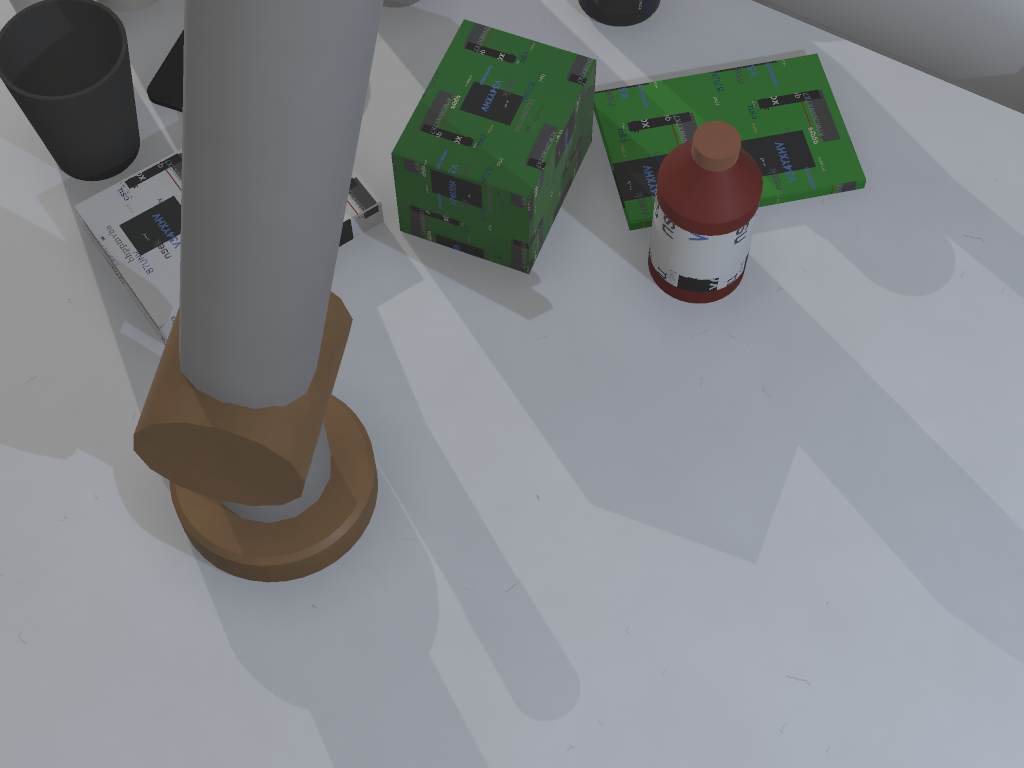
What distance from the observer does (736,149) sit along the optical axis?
1024 mm

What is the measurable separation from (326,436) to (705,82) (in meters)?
0.414

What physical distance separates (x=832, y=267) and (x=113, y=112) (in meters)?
0.510

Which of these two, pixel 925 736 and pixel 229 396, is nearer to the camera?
pixel 229 396

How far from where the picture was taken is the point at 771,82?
1.215m

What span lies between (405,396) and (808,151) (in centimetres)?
34.6

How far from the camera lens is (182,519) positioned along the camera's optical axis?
1.022 metres

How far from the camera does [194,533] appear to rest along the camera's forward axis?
101.7 centimetres

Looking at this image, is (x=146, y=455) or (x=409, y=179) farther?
(x=409, y=179)

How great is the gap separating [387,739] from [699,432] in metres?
0.287

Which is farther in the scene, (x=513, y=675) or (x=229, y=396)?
(x=513, y=675)

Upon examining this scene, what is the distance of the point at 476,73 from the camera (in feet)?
3.659

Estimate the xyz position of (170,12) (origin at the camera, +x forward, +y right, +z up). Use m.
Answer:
(1.264, -0.263, 0.287)

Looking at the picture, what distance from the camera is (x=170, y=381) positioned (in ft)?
2.936

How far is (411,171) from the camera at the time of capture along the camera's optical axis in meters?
1.093

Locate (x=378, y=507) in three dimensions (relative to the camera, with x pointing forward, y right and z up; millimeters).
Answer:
(1061, -86, -80)

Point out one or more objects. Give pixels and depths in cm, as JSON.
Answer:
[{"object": "cup", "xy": [70, 64], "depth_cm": 117.3}, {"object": "box", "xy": [494, 145], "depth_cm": 108.6}]

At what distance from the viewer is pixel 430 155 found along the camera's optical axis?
1.082 m
